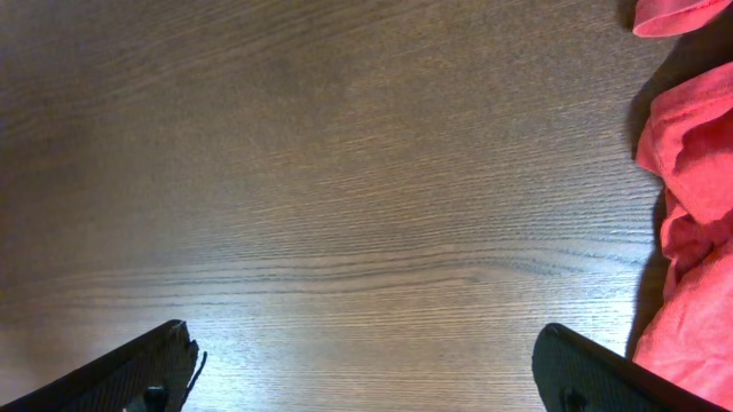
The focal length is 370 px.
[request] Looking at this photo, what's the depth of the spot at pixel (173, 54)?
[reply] approximately 10.5 inches
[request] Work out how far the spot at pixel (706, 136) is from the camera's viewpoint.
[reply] approximately 7.0 inches
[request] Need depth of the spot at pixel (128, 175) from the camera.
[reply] approximately 11.9 inches
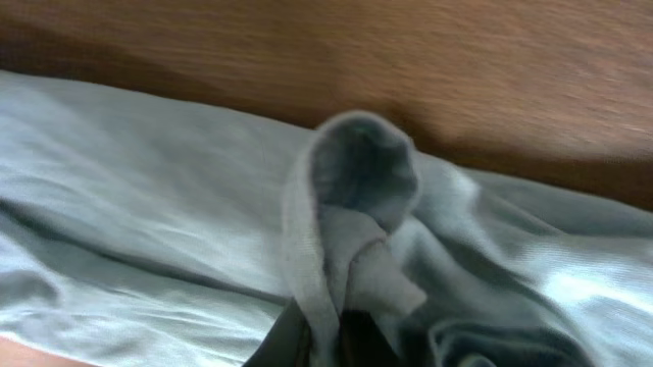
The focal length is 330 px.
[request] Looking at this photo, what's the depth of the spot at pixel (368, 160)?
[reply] approximately 4.2 inches
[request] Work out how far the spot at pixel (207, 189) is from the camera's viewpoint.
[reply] approximately 4.7 inches
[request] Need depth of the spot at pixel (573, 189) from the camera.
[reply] approximately 4.2 inches
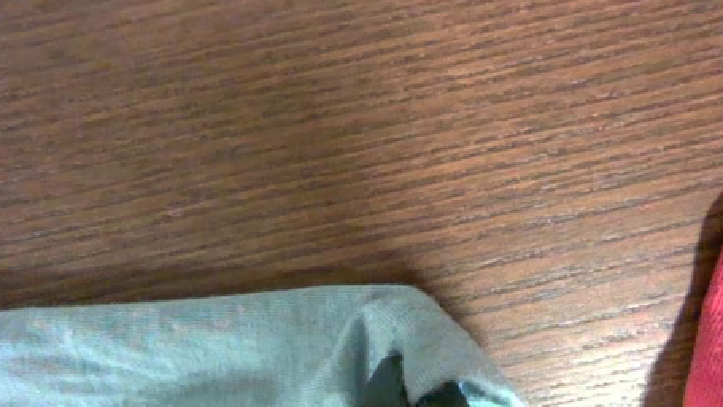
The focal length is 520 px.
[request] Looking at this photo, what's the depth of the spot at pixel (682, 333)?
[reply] approximately 3.9 inches
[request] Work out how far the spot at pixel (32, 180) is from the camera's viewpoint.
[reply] approximately 4.2 inches
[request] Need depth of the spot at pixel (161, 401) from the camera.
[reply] approximately 4.2 inches
